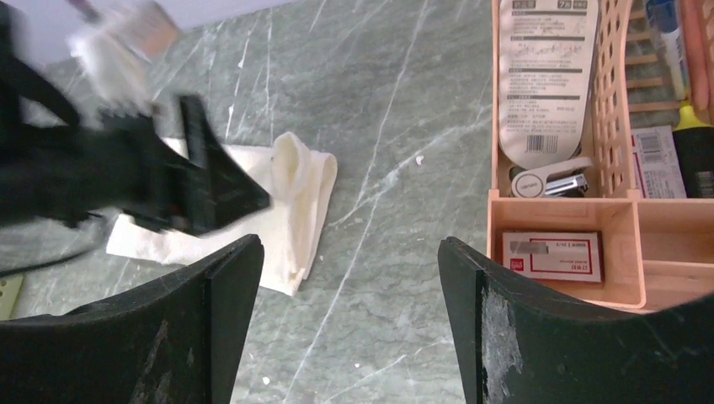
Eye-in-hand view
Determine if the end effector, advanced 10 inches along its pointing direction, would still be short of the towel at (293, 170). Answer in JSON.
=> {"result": false}
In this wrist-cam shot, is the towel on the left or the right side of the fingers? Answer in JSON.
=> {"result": "left"}
